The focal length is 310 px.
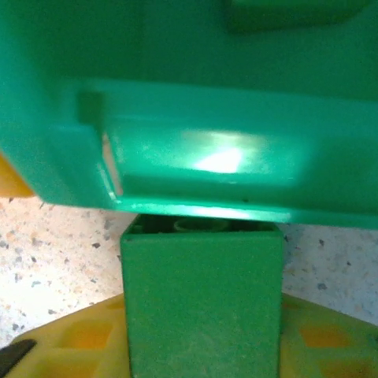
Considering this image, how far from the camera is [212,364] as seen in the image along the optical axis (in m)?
0.064

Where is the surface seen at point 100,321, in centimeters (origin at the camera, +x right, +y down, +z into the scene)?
(-2.0, 3.1, 7.1)

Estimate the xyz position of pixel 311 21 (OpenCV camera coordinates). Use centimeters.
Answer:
(2.9, -3.9, 7.1)

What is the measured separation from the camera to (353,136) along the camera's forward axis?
0.041 m

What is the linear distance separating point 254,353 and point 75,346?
0.040m

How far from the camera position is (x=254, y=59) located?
3.08 inches

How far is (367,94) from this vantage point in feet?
0.256

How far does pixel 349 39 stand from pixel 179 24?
0.043 meters

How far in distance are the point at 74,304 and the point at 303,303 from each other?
70 mm

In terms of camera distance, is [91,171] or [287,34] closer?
[91,171]

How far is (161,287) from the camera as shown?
0.202 feet

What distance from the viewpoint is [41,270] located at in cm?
9.8

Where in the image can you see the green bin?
(262, 118)

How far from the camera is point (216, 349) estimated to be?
0.064 m

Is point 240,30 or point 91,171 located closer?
point 91,171

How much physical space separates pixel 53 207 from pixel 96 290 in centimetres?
2.9

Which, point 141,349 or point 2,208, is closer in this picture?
point 141,349

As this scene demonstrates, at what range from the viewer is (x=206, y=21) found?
0.077 meters
